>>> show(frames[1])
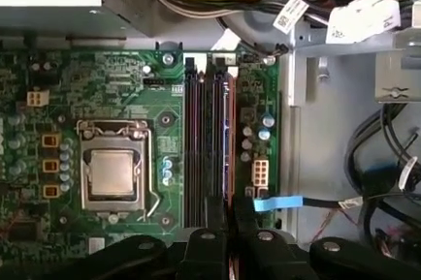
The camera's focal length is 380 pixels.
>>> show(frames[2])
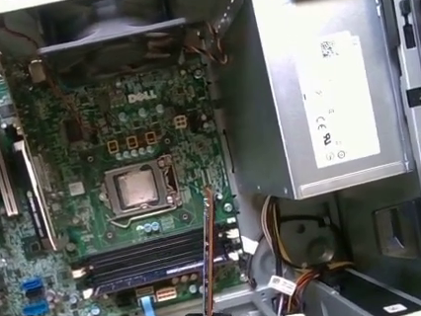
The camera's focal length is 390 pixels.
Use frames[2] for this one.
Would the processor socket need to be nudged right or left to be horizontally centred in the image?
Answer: right
